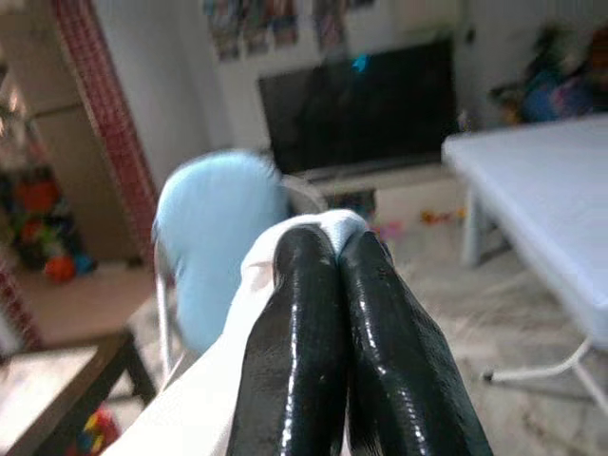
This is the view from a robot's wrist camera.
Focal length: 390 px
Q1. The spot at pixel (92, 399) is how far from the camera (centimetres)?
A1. The camera is 83.8 centimetres from the spot at pixel (92, 399).

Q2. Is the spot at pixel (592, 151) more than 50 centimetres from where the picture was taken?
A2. Yes

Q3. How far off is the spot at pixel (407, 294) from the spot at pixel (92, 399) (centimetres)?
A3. About 97.8 centimetres.

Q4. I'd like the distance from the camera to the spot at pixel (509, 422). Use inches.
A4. About 40.3 inches from the camera.

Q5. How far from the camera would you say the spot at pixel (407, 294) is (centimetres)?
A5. Close to 7.1 centimetres.

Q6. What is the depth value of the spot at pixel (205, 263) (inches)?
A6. Roughly 33.6 inches.

